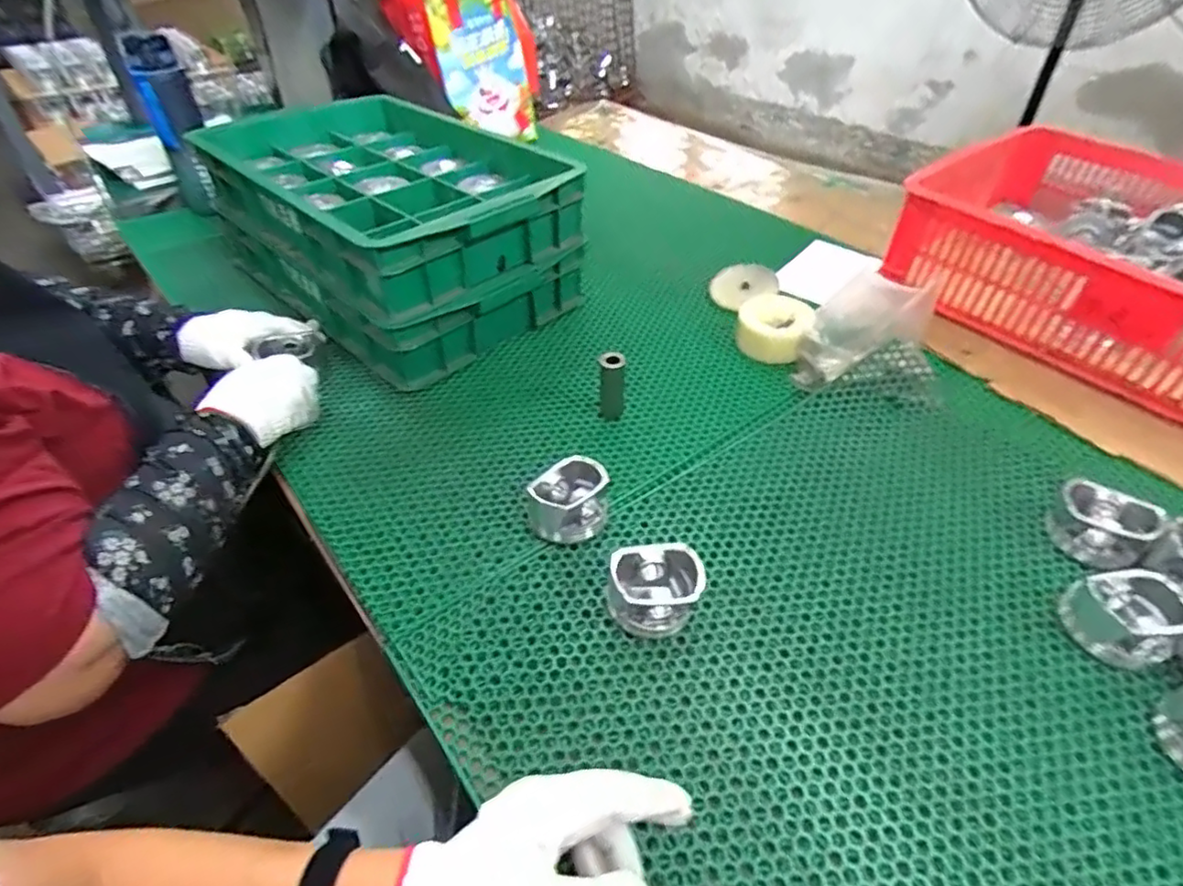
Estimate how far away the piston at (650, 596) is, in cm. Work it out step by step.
Opposite edges: (606, 589), (705, 589)
True size ≈ 8.4 cm
Size in the image = 705 − 606 = 99 px
Focal length ≈ 620 px
Distance = focal length × true size ÷ size in the image = 620 × 8.4 ÷ 99 = 52.6 cm
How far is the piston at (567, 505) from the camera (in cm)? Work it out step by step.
Opposite edges: (568, 457), (567, 544)
True size ≈ 8.5 cm
Size in the image = √((568 − 567)² + (544 − 457)²) = 87 px
Distance = focal length × true size ÷ size in the image = 620 × 8.5 ÷ 87 = 60.6 cm
